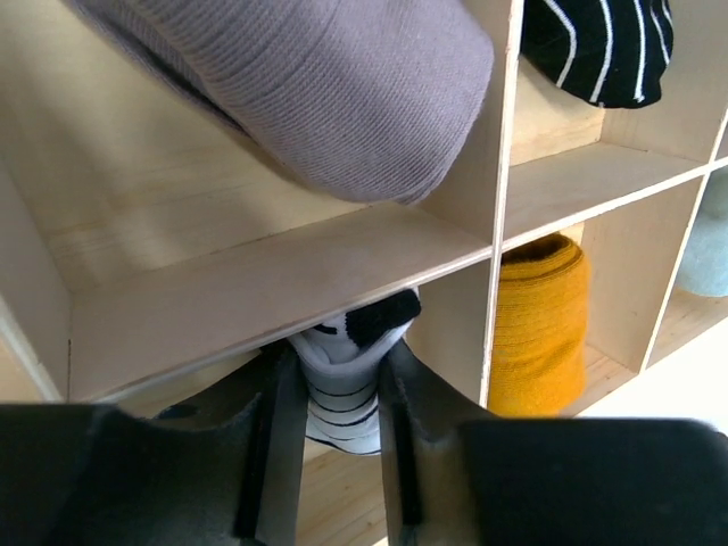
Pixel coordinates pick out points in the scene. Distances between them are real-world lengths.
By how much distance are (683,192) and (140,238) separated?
0.200m

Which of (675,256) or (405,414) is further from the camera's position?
(675,256)

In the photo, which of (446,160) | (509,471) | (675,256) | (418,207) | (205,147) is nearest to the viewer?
(509,471)

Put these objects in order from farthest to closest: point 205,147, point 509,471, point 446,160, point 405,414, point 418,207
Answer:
point 418,207
point 205,147
point 446,160
point 405,414
point 509,471

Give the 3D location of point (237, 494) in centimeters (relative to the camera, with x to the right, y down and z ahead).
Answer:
(-1.8, 3.1, 6.2)

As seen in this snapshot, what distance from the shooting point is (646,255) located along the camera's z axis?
19.9 cm

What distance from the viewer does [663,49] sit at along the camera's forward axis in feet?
0.475

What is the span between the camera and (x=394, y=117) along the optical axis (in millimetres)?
86

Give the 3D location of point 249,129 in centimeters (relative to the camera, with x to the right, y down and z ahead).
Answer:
(-2.3, -3.0, 9.2)

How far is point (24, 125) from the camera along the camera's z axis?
0.098 metres

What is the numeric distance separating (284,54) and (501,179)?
0.215 feet

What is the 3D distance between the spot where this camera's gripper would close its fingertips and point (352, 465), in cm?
7.7

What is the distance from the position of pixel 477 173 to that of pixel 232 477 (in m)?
0.095

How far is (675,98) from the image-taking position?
0.551ft

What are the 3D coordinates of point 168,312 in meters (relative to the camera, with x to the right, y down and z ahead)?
(-0.047, 0.009, 0.109)

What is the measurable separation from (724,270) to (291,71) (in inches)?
10.61

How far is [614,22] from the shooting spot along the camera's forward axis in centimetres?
12.7

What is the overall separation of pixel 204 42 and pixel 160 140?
5.1cm

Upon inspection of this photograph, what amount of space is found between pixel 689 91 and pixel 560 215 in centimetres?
8.2

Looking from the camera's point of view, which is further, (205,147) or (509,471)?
(205,147)

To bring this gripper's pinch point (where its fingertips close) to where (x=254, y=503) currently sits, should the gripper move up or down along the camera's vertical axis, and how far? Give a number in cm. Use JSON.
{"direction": "down", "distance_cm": 1.8}

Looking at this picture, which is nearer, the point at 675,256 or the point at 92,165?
the point at 92,165

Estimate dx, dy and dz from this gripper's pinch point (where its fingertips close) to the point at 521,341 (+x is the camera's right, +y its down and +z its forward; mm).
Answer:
(63, 6, 10)

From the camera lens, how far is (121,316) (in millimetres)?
108

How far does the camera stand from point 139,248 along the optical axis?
12.2 centimetres

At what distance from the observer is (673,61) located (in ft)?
0.540

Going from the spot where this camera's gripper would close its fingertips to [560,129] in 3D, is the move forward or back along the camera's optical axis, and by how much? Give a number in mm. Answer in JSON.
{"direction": "forward", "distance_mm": 35}
